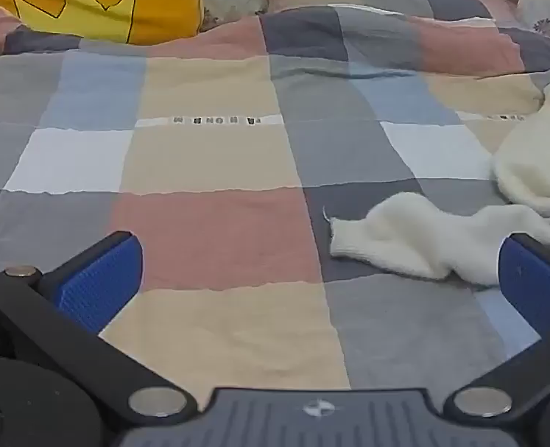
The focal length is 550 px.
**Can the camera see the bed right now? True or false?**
true

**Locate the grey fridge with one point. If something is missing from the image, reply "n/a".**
n/a

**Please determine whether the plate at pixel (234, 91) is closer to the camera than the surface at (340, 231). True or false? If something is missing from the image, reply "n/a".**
n/a

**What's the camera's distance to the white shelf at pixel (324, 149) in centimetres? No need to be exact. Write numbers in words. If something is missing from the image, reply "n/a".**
n/a

